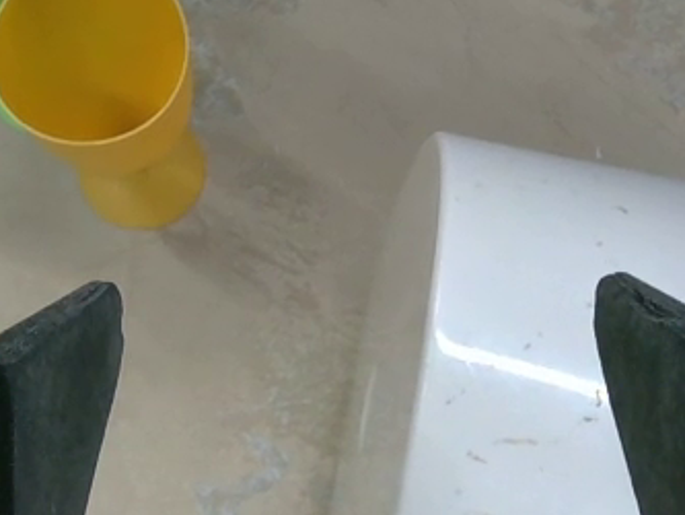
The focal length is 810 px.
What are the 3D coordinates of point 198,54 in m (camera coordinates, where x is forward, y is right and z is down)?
(0.506, -0.091, -0.129)

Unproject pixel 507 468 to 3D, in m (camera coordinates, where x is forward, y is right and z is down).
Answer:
(0.226, 0.045, 0.058)

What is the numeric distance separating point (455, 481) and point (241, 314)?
26.9 cm

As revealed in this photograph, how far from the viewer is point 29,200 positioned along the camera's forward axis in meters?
0.477

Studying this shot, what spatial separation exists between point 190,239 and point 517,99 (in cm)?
22.9

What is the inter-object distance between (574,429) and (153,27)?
0.831ft

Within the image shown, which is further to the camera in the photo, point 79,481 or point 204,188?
point 204,188

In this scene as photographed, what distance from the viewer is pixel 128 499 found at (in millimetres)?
451

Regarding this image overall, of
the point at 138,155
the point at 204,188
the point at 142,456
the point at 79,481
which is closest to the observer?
the point at 79,481

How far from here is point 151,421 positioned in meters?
0.460

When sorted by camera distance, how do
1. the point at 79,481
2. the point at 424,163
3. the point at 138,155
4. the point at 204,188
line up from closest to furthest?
1. the point at 79,481
2. the point at 424,163
3. the point at 138,155
4. the point at 204,188

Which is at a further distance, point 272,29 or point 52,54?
point 272,29

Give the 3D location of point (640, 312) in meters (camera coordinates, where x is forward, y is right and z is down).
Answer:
(0.125, 0.046, 0.008)

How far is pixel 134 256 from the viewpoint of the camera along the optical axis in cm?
47.7

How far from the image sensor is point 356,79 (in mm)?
514

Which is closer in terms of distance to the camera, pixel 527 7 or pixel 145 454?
pixel 145 454

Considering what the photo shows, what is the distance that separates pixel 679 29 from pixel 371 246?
270 mm

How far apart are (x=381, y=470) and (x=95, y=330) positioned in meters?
0.152

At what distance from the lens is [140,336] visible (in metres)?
0.468

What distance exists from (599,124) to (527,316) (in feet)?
1.075

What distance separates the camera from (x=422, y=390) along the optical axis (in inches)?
8.97

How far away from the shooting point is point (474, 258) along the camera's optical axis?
244mm

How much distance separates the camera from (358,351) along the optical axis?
18.87 inches
